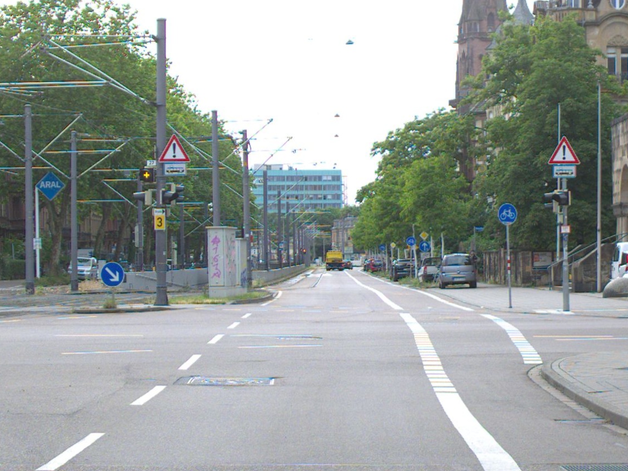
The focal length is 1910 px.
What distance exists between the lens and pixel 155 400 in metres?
19.5

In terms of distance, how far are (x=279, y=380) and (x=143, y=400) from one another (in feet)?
11.9

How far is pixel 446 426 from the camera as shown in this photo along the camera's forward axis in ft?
56.3

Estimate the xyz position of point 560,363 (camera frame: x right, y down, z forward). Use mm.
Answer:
(3364, 1731, 25888)

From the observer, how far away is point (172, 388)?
2137 cm

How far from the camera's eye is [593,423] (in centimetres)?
1811

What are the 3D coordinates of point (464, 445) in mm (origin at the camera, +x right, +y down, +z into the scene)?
(1193, 1658, 15145)

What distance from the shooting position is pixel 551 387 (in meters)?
22.2

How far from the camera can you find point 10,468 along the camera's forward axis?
13.1m

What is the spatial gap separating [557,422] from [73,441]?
5007 mm

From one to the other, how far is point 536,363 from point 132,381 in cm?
649

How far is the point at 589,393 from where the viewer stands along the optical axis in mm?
20639

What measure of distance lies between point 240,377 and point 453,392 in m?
3.20

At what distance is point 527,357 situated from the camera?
89.5 feet

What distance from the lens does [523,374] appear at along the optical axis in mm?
24248

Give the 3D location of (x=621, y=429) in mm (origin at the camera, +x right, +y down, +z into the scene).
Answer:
(2790, 1748, 17224)
